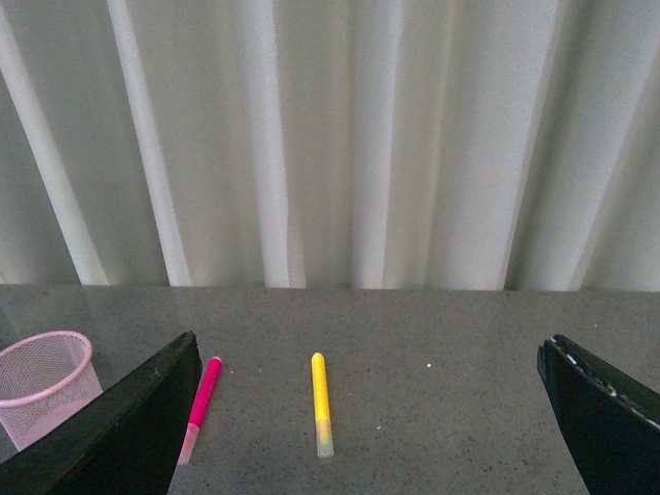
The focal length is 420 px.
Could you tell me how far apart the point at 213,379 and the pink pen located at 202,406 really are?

0.040 m

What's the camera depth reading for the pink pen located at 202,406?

0.435 m

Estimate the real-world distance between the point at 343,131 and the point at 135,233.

0.370 m

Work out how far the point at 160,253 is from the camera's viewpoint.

0.676 m

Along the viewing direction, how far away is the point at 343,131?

0.562 m

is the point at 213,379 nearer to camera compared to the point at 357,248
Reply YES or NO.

YES

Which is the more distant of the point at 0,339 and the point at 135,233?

The point at 135,233

